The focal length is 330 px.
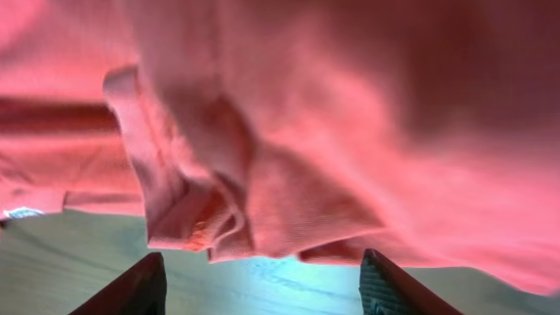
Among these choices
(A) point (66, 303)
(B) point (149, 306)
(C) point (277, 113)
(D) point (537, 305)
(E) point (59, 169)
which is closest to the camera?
(B) point (149, 306)

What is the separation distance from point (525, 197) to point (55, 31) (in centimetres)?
19.8

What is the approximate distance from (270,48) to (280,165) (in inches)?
1.99

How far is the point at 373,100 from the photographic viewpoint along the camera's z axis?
0.124 m

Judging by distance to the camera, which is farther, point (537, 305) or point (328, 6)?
point (537, 305)

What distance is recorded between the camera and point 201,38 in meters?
0.121

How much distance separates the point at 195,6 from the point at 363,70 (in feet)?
0.209

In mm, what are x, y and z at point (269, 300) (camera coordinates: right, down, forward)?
(-7, 99, 229)

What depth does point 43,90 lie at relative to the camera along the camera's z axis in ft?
0.458

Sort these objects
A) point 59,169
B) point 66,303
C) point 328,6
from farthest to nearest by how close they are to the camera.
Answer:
point 66,303 → point 59,169 → point 328,6

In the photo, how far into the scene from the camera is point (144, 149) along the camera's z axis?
0.473 feet

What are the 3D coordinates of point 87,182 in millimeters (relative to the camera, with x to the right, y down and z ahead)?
(-100, 13, 166)

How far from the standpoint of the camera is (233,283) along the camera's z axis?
0.741 ft

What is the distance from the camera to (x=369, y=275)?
3.52 inches

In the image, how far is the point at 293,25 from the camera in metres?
0.114

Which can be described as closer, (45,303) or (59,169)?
(59,169)

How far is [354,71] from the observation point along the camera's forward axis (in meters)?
0.119

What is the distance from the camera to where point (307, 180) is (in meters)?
0.150

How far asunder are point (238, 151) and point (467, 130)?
0.291 ft

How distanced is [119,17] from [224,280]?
17.5cm

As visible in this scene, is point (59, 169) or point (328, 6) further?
point (59, 169)

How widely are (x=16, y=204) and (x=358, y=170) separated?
188mm

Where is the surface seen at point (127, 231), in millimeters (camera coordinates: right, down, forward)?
(-101, 49, 214)
